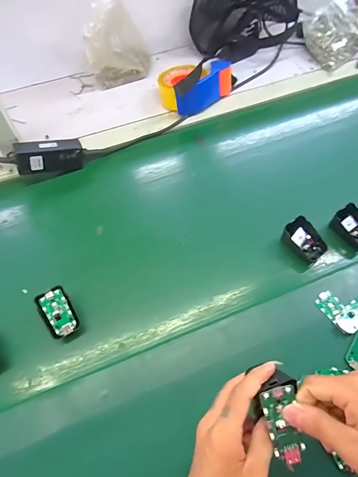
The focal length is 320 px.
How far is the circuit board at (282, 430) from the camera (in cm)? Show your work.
Opposite edges: (269, 389), (293, 470)
Physical size ≈ 7.6 cm
Size in the image = √((293 − 269)² + (470 − 389)²) = 84 px
Distance from the camera = focal length × physical size ÷ size in the image = 320 × 7.6 ÷ 84 = 29.0 cm
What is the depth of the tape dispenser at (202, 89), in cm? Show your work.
Opposite edges: (159, 94), (232, 80)
Physical size ≈ 16.1 cm
Size in the image = √((232 − 159)² + (94 − 80)²) = 74 px
Distance from the camera = focal length × physical size ÷ size in the image = 320 × 16.1 ÷ 74 = 69.6 cm
